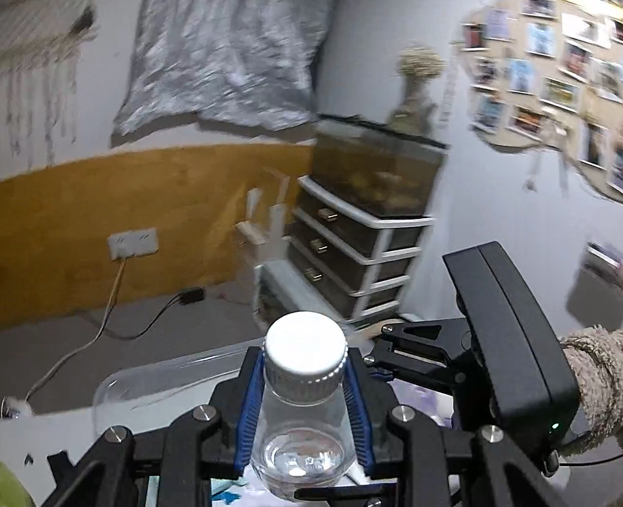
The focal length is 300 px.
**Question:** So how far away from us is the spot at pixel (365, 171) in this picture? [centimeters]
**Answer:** The z-distance from the camera to the spot at pixel (365, 171) is 66.2 cm.

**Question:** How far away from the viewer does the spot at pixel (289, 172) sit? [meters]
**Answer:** From the viewpoint of this photo, the spot at pixel (289, 172) is 1.085 m away.

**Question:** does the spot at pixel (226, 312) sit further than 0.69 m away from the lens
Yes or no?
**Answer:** yes

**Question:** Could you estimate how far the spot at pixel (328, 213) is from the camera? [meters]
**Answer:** The estimated depth of the spot at pixel (328, 213) from the camera is 0.757 m.

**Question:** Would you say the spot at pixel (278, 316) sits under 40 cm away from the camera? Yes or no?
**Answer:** no

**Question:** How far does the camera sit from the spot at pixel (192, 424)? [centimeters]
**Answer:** The spot at pixel (192, 424) is at a depth of 6.6 cm.

